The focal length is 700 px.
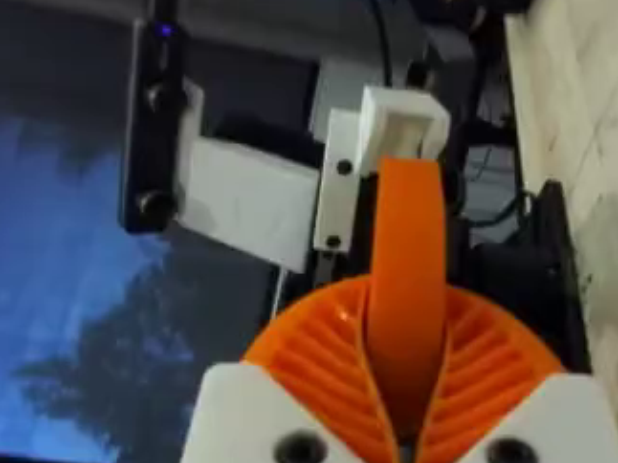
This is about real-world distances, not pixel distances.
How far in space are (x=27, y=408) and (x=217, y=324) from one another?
653 millimetres

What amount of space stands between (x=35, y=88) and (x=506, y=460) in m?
3.093

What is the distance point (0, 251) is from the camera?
8.478ft

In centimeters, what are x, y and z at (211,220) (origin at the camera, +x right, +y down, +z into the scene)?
(-5.6, -0.6, 41.6)

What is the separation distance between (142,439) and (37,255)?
30.50 inches

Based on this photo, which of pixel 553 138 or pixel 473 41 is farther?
pixel 473 41

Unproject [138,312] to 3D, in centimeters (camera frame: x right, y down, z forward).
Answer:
(-59.3, 28.9, 253.7)

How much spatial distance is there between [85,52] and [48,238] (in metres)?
0.896

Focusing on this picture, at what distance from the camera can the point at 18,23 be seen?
3099 mm

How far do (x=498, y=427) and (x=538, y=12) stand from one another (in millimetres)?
676

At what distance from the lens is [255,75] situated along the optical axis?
3.093 metres

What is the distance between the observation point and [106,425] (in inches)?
91.58

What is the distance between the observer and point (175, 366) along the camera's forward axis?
8.050 ft

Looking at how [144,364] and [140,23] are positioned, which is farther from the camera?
[144,364]

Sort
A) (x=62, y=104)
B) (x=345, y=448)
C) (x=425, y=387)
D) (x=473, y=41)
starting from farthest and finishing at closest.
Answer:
(x=62, y=104) → (x=473, y=41) → (x=425, y=387) → (x=345, y=448)

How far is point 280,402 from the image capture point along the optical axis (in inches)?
5.95

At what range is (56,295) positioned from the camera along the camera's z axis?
2528mm

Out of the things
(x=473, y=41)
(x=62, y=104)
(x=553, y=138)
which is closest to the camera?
(x=553, y=138)

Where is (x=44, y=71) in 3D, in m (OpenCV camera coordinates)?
(-1.064, -0.648, 3.005)

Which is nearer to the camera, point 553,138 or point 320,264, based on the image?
point 320,264

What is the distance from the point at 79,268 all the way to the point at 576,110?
7.504 feet

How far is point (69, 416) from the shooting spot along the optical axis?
2.328 m

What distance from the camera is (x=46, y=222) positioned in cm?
266.5
